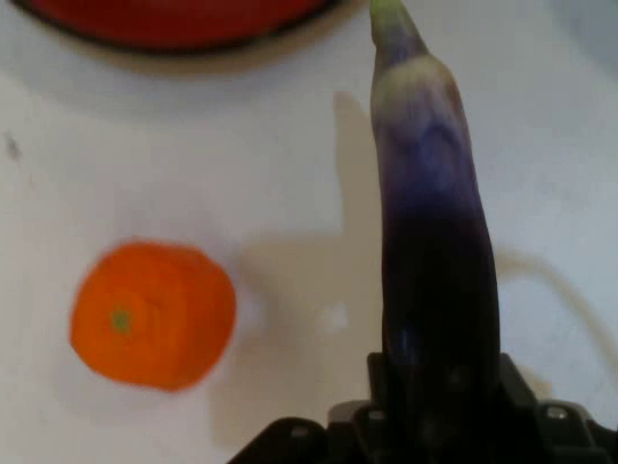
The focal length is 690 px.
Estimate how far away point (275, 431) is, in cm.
13.3
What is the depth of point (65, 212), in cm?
32.2
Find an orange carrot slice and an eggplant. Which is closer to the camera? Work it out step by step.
Orange carrot slice: pixel (155, 314), depth ~ 26.3 cm
Eggplant: pixel (433, 285), depth ~ 15.1 cm
Depths: 15.1 < 26.3
Closer: eggplant
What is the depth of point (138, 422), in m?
0.32
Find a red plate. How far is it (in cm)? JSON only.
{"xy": [178, 22], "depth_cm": 29.4}
